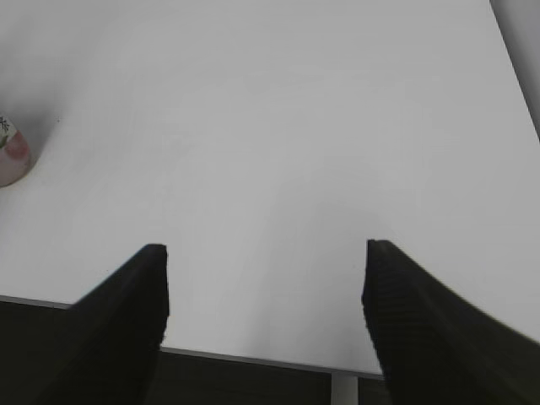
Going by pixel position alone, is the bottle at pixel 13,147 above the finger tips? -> yes
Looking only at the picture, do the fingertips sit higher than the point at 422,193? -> no
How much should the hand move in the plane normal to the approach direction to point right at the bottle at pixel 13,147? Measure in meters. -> 0.230 meters left and 0.053 meters down
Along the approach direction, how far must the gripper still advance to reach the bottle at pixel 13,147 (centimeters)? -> 27.4 centimeters
